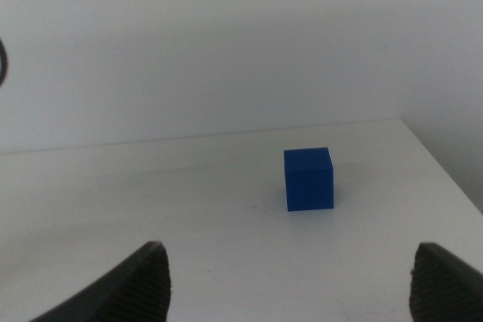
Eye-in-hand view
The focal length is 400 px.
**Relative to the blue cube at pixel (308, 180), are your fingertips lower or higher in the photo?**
In the photo, the fingertips appear lower than the blue cube at pixel (308, 180).

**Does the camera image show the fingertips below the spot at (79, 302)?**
No.

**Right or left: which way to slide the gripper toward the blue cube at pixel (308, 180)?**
From what I can see, right.

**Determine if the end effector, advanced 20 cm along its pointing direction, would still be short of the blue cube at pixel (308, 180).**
yes

